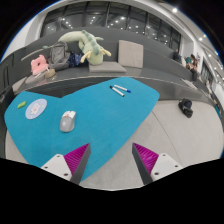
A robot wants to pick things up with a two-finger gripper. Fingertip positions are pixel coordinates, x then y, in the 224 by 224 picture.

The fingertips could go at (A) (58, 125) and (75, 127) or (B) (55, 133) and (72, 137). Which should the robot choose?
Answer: A

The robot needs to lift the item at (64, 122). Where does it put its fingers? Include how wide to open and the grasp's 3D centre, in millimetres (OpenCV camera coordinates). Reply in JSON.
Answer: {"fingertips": [[59, 125], [74, 127]], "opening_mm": 81, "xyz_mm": [-208, 68, 358]}

